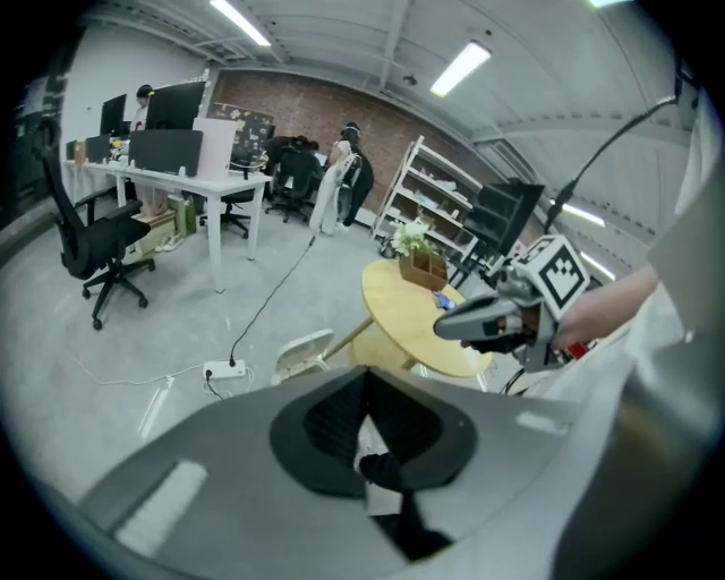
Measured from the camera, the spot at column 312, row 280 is 1.585 m away.
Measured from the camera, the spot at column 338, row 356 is 1.078 m away.
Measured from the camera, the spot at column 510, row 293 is 0.180 m away.
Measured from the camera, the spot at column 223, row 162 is 0.623 m away.
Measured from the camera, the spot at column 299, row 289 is 1.427 m away.
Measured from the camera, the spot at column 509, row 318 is 0.159 m away.
